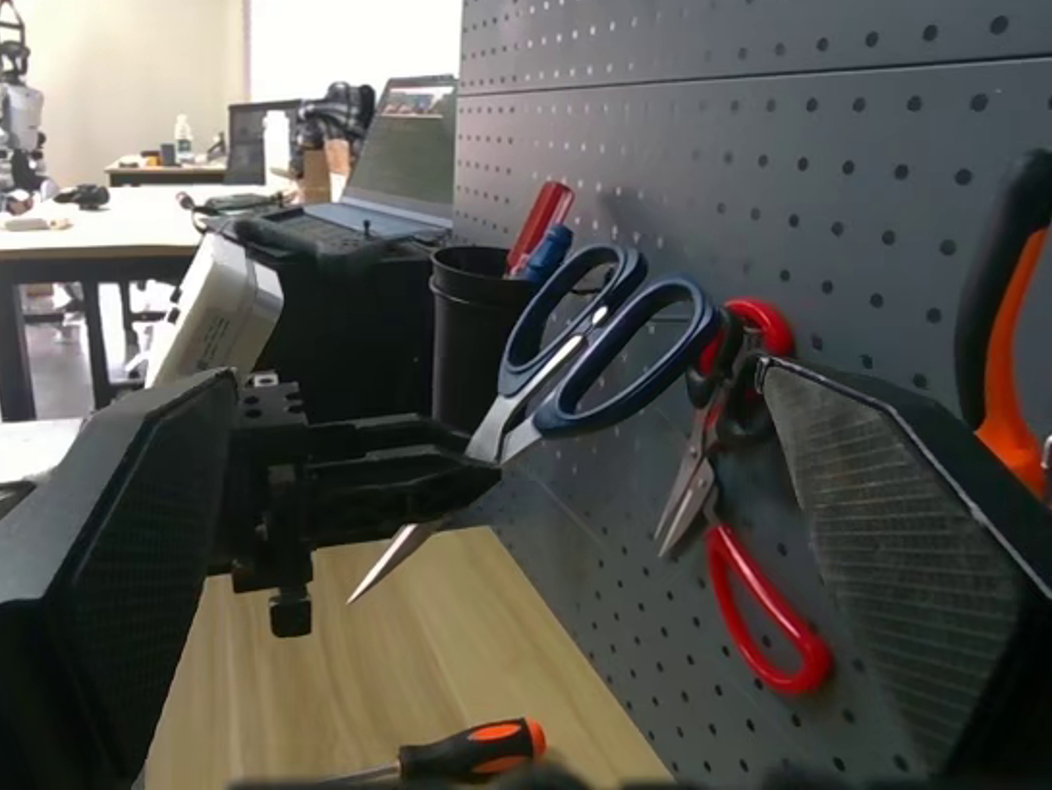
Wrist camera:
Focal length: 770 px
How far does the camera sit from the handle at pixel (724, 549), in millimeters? Estimated at 352 millimeters.
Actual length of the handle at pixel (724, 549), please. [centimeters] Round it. I'd say 7 centimeters.
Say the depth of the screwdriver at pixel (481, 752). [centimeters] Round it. Close to 42 centimeters.
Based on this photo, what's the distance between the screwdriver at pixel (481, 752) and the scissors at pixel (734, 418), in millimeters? It's about 239 millimeters.
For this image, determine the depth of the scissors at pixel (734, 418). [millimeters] Estimated at 330 millimeters.
